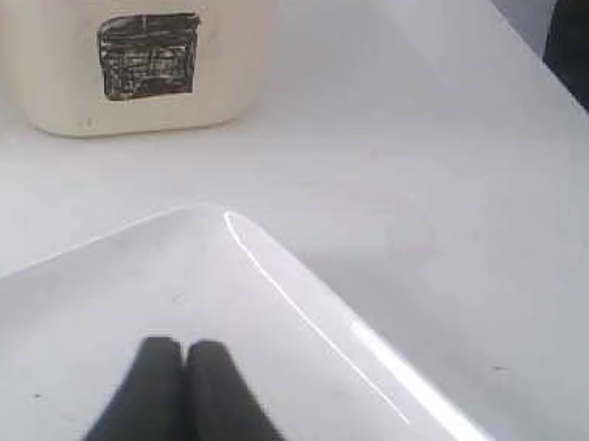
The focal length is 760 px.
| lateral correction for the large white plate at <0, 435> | left |
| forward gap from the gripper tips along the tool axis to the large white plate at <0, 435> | 0.150 m |
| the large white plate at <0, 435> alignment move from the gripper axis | 0.069 m to the left / 0.125 m down |
